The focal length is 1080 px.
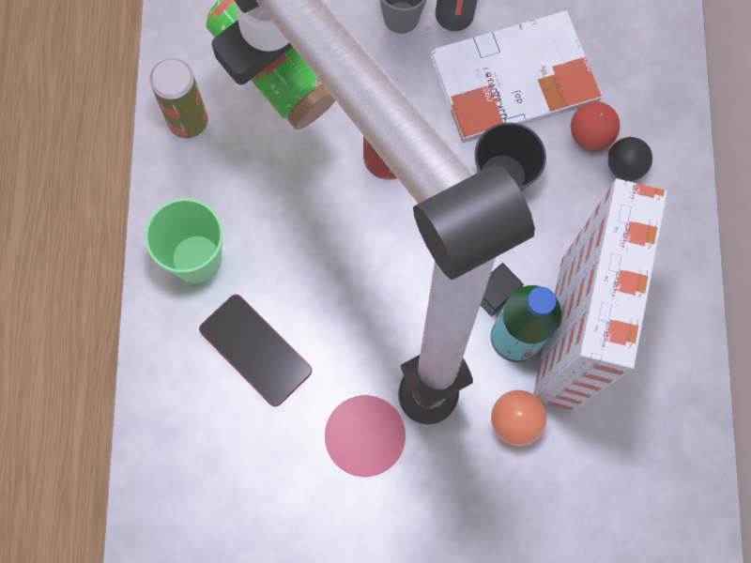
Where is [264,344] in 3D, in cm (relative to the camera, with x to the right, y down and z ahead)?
(-13.8, 7.9, 134.3)

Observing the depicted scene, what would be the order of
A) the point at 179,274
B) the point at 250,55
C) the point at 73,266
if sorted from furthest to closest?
the point at 73,266 → the point at 179,274 → the point at 250,55

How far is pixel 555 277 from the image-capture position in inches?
54.30

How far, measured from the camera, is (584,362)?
42.22 inches

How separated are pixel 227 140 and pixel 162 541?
0.517 meters

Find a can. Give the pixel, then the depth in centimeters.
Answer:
[178,98], 129.4 centimeters

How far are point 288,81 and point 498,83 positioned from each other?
1.287 feet

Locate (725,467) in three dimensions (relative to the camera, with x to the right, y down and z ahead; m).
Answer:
(0.428, 0.228, 1.322)

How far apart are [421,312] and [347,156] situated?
0.758 feet

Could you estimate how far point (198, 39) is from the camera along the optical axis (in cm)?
145.4

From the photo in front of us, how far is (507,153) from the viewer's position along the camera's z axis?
141.0 cm

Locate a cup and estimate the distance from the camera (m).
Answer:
(512, 152), 1.405 m

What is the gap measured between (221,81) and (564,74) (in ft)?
1.499

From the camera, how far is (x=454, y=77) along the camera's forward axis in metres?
1.427

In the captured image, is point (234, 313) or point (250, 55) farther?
point (234, 313)

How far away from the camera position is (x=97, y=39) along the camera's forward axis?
7.683ft

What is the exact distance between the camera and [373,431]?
1.323 m

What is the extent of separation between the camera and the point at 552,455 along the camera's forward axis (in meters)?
1.323

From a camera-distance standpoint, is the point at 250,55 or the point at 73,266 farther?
the point at 73,266
